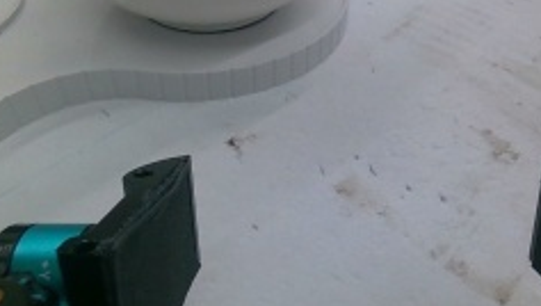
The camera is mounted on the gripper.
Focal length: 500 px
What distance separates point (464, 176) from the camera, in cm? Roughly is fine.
20
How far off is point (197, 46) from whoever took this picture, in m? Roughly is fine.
0.23
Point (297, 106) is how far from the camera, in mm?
226
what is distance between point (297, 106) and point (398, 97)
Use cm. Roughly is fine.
5
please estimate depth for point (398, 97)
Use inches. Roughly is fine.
9
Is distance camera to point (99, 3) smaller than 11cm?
Nope.
